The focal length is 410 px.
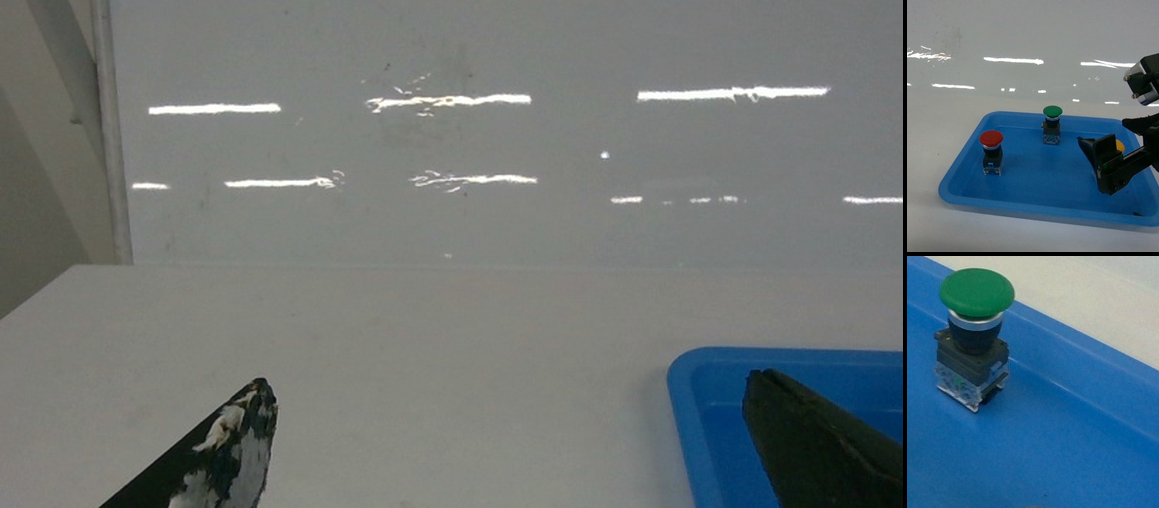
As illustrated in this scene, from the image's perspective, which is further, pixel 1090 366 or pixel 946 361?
pixel 1090 366

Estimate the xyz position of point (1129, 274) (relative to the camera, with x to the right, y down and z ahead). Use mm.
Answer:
(87, -99, 400)

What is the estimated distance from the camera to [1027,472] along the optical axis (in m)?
0.23

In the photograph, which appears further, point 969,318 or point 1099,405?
point 1099,405

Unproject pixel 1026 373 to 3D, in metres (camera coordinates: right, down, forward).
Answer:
(-0.005, -0.006, 0.276)

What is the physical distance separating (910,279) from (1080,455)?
179 mm

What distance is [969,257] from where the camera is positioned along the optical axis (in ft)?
1.25

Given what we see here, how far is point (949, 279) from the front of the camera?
0.21 meters

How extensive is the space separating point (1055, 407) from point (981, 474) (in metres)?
0.07

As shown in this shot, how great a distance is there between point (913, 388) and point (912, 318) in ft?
0.23

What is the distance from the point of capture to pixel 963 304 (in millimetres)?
198

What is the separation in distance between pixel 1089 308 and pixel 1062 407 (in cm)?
12.1

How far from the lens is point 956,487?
21.0 cm

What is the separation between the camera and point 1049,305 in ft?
1.13

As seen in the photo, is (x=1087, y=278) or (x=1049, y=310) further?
(x=1087, y=278)

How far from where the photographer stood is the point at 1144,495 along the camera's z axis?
229 mm

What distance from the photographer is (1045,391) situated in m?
0.27

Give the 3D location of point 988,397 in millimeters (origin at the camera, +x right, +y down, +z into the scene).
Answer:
(-28, 9, 249)

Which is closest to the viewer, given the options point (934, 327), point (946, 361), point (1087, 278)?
point (946, 361)

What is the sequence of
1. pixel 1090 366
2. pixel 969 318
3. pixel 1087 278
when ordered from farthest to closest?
pixel 1087 278
pixel 1090 366
pixel 969 318

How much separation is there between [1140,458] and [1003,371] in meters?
0.09

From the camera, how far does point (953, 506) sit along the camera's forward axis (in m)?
0.20

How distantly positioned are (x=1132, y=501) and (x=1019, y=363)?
0.11 m
